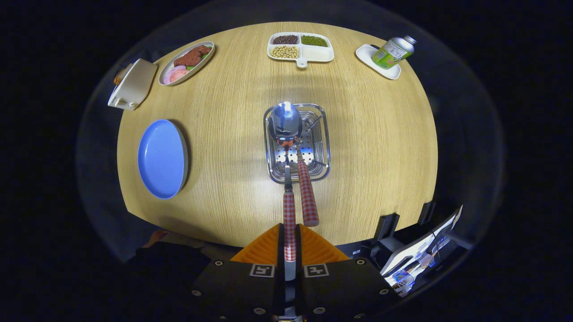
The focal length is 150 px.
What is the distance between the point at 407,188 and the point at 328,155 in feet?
0.755

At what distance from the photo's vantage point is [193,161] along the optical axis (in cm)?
27.5

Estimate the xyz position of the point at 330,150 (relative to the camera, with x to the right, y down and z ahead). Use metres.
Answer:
(0.076, -0.036, 0.266)

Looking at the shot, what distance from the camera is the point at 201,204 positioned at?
11.16 inches

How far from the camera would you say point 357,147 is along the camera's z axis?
265 millimetres

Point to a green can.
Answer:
(393,52)

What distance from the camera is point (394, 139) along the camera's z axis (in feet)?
0.855

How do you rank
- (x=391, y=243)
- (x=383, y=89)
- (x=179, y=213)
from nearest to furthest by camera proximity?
1. (x=383, y=89)
2. (x=179, y=213)
3. (x=391, y=243)

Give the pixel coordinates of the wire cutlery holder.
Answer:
(322, 147)

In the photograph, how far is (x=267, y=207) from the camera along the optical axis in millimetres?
280

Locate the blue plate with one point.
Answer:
(161, 158)

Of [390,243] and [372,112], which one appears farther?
[390,243]

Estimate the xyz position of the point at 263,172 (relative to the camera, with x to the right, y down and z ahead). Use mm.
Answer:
(-50, 12, 274)

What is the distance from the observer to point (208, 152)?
0.272 m

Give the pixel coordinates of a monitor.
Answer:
(420, 252)

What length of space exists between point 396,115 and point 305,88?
22.1 cm

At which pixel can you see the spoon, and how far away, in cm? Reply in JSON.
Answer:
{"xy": [285, 120], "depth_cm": 15.0}

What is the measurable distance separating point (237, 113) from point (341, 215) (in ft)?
1.051

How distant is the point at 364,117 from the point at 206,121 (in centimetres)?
33.4

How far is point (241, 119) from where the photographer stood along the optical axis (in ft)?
0.871

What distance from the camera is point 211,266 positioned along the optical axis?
56mm

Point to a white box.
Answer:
[133, 84]

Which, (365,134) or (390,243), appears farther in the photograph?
(390,243)
